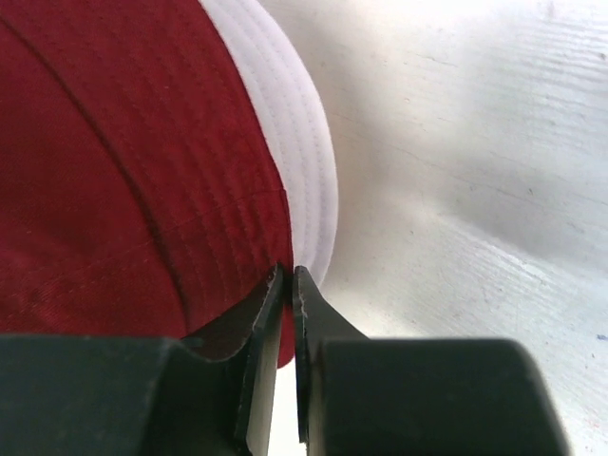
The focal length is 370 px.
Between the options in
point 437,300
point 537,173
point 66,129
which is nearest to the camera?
point 66,129

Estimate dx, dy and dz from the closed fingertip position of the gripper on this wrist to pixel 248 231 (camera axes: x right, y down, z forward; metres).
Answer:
(-0.017, -0.018, 0.004)

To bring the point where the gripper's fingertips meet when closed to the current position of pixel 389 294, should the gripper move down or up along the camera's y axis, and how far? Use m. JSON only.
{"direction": "down", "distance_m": 0.020}

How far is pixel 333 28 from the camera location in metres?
0.202

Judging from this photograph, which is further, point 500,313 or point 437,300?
point 437,300

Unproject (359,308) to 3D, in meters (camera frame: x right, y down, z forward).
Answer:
(0.036, 0.049, 0.244)

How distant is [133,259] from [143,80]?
6.8cm

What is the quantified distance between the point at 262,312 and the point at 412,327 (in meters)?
0.152

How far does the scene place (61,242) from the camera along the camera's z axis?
14.3 centimetres

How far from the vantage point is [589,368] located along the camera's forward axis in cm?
16.6

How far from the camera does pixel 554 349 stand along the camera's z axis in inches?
6.83

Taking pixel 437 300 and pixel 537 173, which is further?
pixel 437 300

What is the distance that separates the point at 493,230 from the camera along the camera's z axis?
0.177 m

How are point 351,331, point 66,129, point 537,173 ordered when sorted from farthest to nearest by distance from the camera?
1. point 537,173
2. point 66,129
3. point 351,331

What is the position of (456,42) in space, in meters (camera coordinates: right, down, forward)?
(0.068, -0.086, 0.166)

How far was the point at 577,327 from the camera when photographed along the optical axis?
0.165 m

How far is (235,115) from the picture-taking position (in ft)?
0.476

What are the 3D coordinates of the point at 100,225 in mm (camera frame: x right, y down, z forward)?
(-79, -3, 144)

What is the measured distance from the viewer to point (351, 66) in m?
0.202

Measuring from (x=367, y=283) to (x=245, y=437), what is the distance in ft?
0.583

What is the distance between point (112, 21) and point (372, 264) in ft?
0.573

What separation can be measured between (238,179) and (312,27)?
0.117 m

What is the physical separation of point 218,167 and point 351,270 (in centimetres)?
12.3

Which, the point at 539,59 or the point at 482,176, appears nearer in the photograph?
the point at 539,59

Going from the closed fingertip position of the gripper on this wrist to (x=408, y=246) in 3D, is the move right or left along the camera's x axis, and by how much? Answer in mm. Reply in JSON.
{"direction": "right", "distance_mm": 65}

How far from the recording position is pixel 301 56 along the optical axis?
221 millimetres

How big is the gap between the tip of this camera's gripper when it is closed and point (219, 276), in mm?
29
